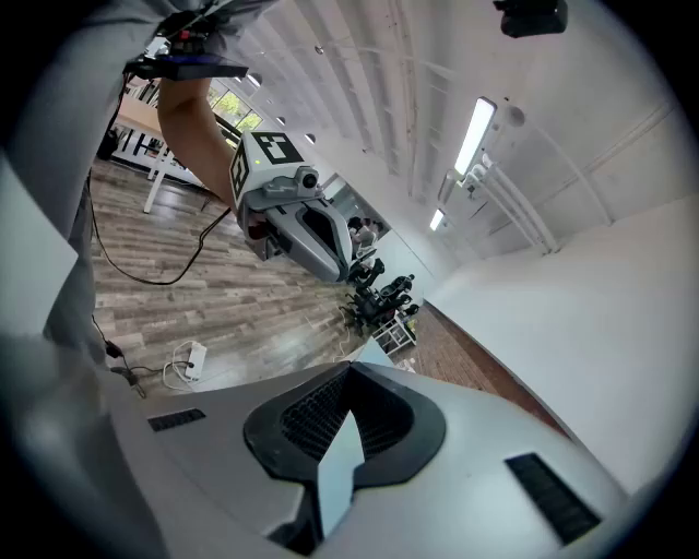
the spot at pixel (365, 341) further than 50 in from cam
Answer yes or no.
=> yes
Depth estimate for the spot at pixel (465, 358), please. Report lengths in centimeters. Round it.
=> 133 cm
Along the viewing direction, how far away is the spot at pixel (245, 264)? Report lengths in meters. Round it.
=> 1.72 m
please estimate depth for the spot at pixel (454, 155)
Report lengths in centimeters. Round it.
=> 222 cm
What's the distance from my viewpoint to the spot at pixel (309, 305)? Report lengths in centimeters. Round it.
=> 231 cm
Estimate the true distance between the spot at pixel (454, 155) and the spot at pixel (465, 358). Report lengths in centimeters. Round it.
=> 321 cm
